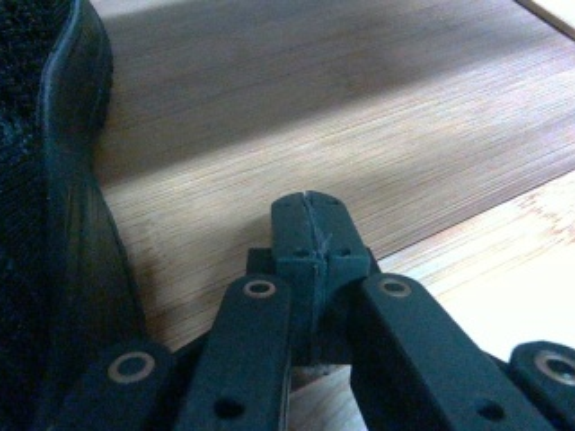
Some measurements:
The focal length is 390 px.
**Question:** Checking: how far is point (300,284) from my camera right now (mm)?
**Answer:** Estimated at 77 mm.

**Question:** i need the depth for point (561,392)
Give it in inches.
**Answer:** That's 2.0 in.

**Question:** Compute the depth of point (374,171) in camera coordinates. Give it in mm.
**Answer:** 134 mm or so.

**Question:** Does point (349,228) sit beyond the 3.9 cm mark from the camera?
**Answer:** yes

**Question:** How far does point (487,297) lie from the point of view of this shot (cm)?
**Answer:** Maybe 11.5 cm.

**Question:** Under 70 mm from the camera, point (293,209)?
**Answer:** no

